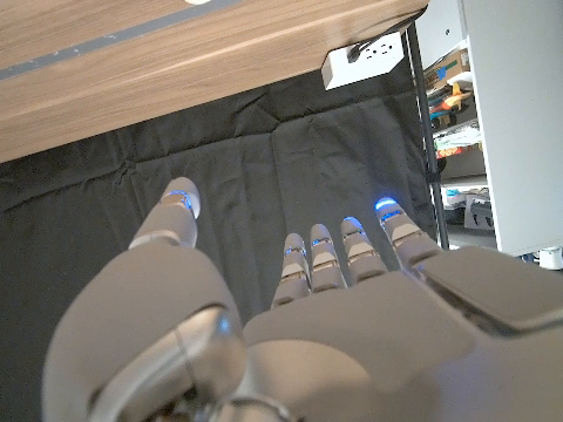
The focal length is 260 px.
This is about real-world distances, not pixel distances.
- What is the Euclidean distance between the spot at (171, 174) and the spot at (103, 181)?
- ~187 mm
- What is the Euclidean distance between the spot at (174, 47) and the spot at (83, 182)?
- ~502 mm
- What is the Euclidean distance between the spot at (501, 212) and the spot at (62, 88)?
- ~1813 mm
- Determine whether the spot at (62, 88) or the spot at (103, 181) is closer to the camera.
- the spot at (62, 88)
- which of the spot at (529, 210) and the spot at (83, 182) does the camera see from farther away
- the spot at (529, 210)
